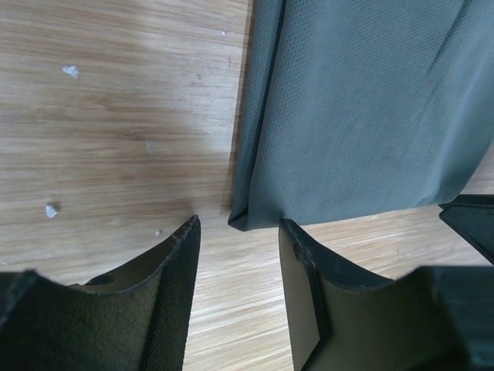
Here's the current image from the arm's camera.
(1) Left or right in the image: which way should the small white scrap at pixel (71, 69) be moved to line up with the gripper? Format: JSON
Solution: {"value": "right"}
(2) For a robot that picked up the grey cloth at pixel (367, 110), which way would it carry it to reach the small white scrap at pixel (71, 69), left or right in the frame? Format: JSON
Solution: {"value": "left"}
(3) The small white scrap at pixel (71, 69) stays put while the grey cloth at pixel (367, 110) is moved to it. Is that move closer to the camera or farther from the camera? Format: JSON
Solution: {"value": "closer"}
